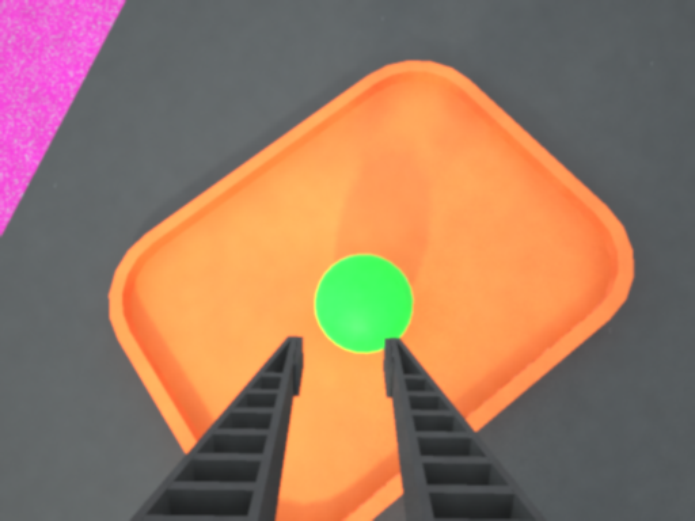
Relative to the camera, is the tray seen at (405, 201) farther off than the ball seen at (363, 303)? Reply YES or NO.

YES

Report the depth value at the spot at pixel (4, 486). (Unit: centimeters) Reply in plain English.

Relative to the camera, the spot at pixel (4, 486) sits at a depth of 24.1 cm.

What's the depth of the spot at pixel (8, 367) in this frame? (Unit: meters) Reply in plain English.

Relative to the camera, the spot at pixel (8, 367) sits at a depth of 0.260 m.

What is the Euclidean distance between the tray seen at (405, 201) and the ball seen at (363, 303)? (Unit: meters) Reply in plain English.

The estimated distance from the ball seen at (363, 303) to the tray seen at (405, 201) is 0.081 m.

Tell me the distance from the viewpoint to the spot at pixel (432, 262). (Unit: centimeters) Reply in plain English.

The camera is separated from the spot at pixel (432, 262) by 25.1 cm.

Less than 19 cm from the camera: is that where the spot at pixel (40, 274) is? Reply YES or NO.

NO

